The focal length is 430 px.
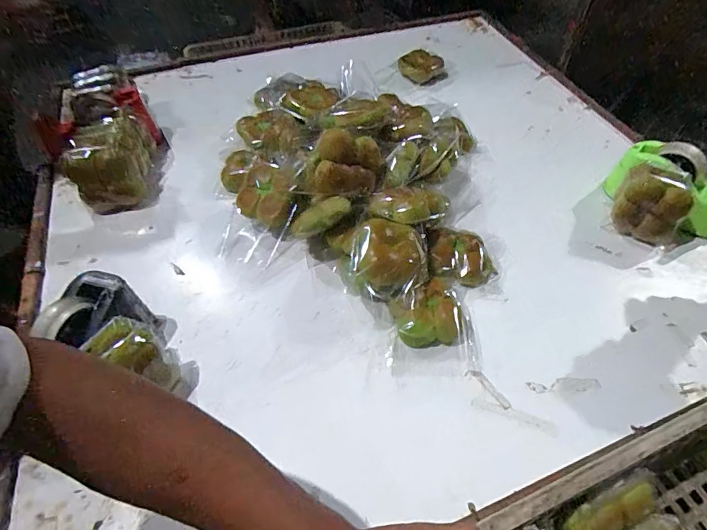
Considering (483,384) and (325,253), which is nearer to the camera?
(483,384)

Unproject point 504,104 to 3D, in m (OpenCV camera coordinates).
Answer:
(0.359, -0.380, 0.983)

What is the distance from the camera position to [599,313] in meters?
0.626

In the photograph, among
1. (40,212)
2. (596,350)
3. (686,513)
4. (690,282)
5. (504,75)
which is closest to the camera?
(686,513)

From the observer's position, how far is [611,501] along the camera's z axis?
1.281 ft

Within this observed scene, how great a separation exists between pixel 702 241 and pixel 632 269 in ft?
0.531

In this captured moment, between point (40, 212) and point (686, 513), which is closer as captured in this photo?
point (686, 513)

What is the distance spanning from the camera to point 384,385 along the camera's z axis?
1.871ft

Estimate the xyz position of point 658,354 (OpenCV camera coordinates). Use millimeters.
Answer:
(437, 128, 579)

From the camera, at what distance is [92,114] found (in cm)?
87.9

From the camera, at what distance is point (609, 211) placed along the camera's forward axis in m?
0.753

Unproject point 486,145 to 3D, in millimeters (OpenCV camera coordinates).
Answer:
(285, -255, 888)

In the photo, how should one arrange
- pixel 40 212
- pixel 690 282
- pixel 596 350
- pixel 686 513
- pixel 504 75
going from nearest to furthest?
pixel 686 513, pixel 596 350, pixel 690 282, pixel 40 212, pixel 504 75

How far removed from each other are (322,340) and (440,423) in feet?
0.656

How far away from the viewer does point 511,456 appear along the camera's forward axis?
1.634 feet

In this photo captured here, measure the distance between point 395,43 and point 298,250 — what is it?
2.292 ft

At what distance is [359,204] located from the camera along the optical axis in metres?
0.669

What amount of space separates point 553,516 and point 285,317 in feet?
1.370

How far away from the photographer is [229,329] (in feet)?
2.092

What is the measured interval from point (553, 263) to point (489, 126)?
387 millimetres

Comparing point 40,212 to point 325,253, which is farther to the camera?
point 40,212

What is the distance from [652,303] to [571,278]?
0.407 feet

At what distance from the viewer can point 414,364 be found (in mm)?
577
